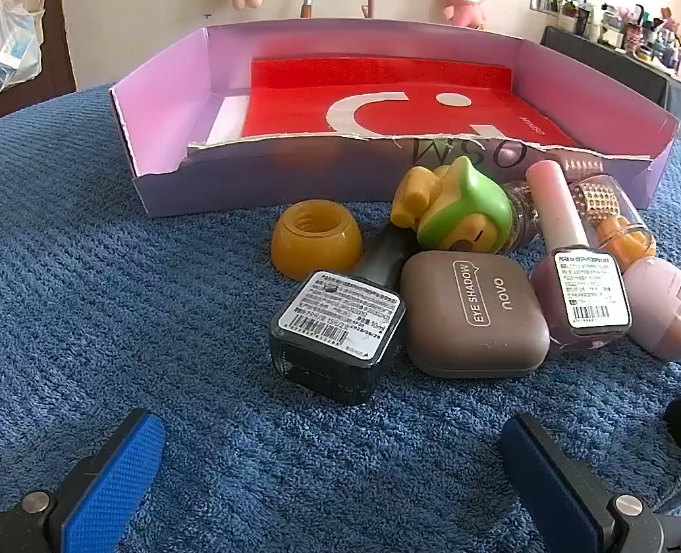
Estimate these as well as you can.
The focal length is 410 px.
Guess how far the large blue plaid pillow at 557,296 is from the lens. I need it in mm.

I don't see any large blue plaid pillow in this image.

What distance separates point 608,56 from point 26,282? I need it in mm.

My estimate is 1546 millimeters.

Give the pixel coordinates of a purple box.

163,118

